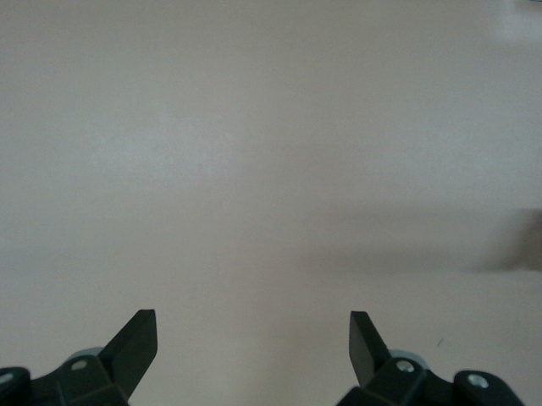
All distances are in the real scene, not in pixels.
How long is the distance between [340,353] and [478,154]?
0.47m

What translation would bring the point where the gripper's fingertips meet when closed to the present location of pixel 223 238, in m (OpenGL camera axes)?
(-0.086, 0.001, -0.462)

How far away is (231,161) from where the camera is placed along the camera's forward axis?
0.61 m

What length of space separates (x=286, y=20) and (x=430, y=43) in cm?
26.5

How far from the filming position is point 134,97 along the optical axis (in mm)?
600

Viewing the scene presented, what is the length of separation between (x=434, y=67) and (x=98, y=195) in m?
0.67

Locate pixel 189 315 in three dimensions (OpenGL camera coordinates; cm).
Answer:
(-16.5, -21.4, -64.1)

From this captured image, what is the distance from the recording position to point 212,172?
0.61m

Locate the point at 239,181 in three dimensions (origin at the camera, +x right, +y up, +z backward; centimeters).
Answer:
(-6.4, 4.7, -61.5)

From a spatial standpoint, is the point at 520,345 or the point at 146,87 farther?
the point at 520,345

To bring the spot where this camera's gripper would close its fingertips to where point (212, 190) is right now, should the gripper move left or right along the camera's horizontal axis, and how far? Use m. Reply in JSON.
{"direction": "left", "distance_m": 0.103}

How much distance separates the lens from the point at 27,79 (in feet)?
1.96

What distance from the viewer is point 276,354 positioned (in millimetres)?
649

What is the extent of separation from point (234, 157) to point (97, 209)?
27.8cm

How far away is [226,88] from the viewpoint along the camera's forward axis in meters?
0.60

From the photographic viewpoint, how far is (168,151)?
61.0 centimetres

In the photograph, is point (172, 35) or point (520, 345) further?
point (520, 345)

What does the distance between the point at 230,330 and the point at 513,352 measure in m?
0.56

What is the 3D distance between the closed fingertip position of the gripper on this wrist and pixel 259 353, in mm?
537

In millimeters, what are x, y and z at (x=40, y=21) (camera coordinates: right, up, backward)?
(-420, 333, -587)

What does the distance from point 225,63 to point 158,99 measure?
140 millimetres

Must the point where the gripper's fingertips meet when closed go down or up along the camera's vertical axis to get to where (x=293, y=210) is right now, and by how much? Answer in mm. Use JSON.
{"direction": "up", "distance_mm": 56}

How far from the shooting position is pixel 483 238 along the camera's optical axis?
2.055 feet

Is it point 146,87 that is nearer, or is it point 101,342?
point 146,87

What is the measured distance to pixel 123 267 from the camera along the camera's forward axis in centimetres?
63.1
